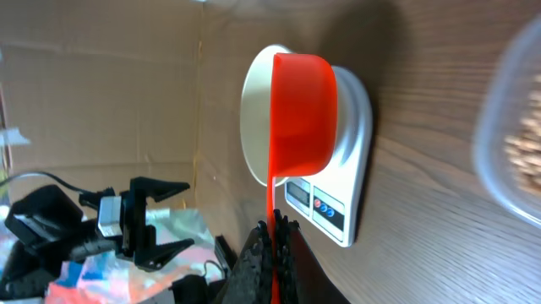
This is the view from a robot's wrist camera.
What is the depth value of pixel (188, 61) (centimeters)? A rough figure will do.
101 centimeters or so.
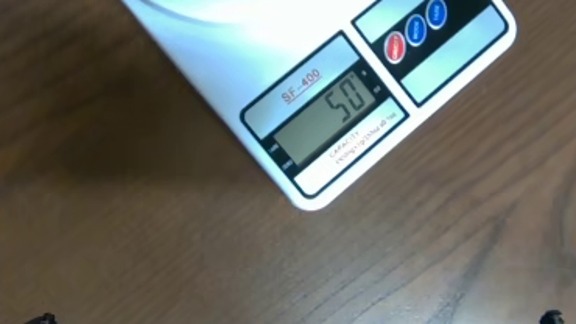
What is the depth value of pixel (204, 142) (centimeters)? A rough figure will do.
27 centimeters or so.
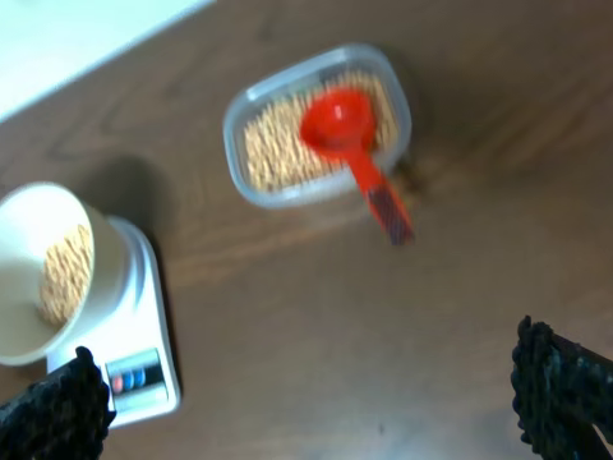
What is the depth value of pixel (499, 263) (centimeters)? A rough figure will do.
35 centimeters or so.
